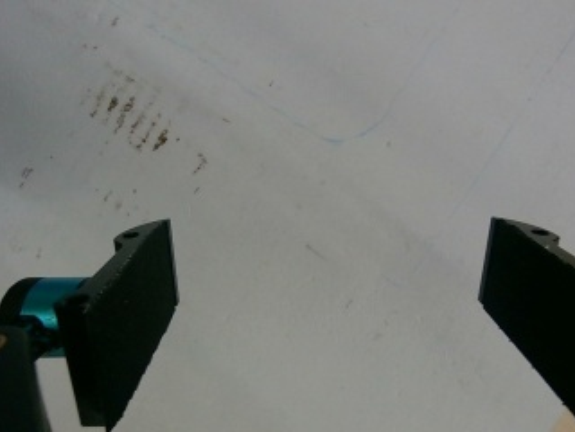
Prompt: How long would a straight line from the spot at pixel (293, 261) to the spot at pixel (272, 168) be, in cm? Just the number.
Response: 6.4

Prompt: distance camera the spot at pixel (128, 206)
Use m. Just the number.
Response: 0.271

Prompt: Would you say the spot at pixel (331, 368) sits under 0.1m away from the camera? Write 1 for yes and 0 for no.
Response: 0

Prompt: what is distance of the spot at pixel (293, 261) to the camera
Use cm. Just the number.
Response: 25.8

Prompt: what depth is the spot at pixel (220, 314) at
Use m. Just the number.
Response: 0.261

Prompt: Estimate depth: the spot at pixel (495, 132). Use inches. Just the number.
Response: 9.8

